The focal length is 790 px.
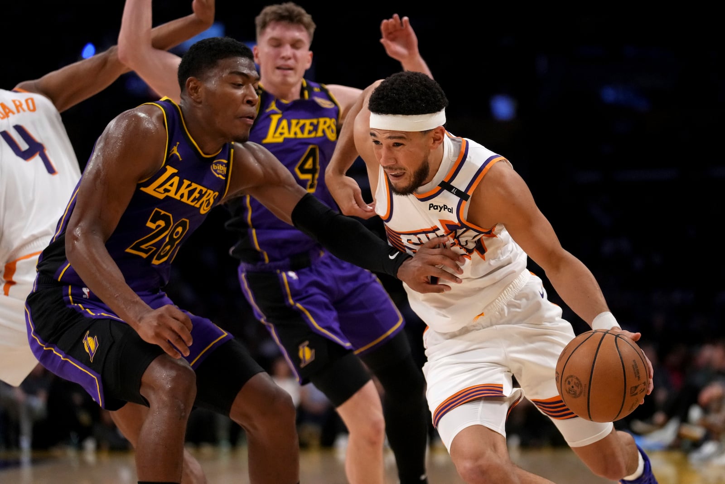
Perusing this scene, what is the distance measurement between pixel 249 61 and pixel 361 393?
212 cm

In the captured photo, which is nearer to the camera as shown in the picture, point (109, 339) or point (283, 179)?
point (109, 339)

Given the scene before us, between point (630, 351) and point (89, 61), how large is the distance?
345cm

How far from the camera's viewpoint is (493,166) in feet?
11.8

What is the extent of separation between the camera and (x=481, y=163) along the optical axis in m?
3.61

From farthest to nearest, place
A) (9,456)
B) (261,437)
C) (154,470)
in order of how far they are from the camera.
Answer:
(9,456), (261,437), (154,470)

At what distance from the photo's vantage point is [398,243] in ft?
13.0

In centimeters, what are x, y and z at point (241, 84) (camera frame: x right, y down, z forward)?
(-55, -72, 361)

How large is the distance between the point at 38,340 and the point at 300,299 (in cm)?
175

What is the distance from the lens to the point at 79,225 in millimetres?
3188

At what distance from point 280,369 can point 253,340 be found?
4.79 ft

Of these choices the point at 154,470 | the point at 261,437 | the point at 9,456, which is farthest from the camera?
the point at 9,456

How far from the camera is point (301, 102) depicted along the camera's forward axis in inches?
196

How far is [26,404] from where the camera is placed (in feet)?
33.1

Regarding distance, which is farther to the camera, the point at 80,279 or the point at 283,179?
the point at 283,179

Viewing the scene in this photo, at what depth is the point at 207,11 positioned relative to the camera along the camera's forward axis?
4699mm

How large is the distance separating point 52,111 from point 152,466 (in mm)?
2486

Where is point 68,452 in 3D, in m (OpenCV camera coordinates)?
(-3.69, 2.64, 9.89)

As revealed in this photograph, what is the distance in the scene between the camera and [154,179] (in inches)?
135

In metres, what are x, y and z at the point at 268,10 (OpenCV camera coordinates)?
(-0.60, -1.48, 5.03)

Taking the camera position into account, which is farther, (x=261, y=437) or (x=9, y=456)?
(x=9, y=456)

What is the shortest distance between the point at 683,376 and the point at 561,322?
8344 mm

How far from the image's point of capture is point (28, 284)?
4.26m
